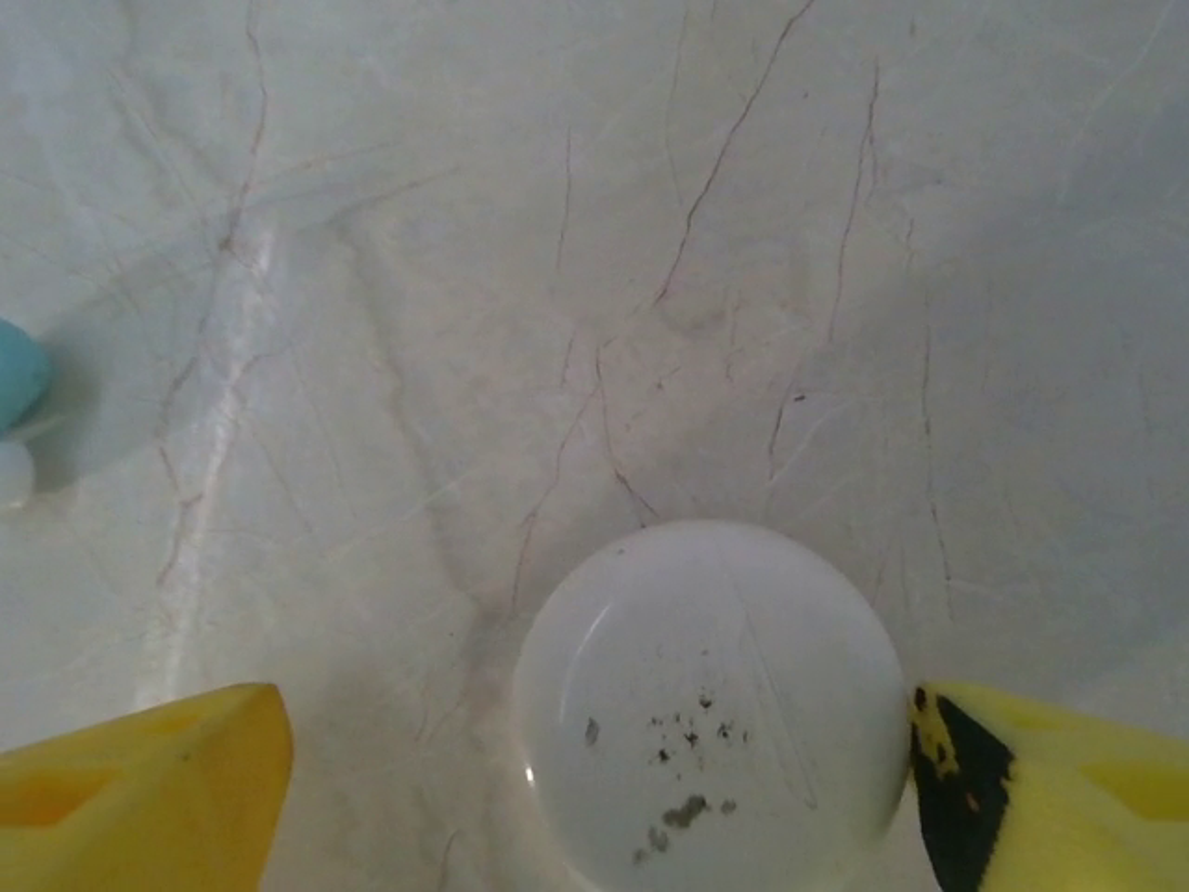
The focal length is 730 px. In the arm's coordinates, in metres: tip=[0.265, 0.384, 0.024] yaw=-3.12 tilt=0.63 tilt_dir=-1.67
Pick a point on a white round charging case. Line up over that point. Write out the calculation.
White round charging case: at (710, 695)
Where the gripper would land: (597, 723)
Offset right in the image ~ 0.012 m
Offset up in the image ~ 0.005 m
Image right, in the arm's axes = (cos(yaw), sin(yaw)) = (cos(-3.12), sin(-3.12)) = (-1.000, -0.022)
Image up, in the arm's axes = (-sin(yaw), cos(yaw)) = (0.022, -1.000)
Move = offset right * image right + offset up * image up = 0.012 * (-1.000, -0.022) + 0.005 * (0.022, -1.000) = (-0.012, -0.005) m
New position = tip + move = (0.265, 0.384) + (-0.012, -0.005) = (0.253, 0.379) m
Distance to move = sqrt((-0.012)**2 + (-0.005)**2) = 0.013 m
Lined up already (within 0.02 m)? 0.013 < 0.02, so yes
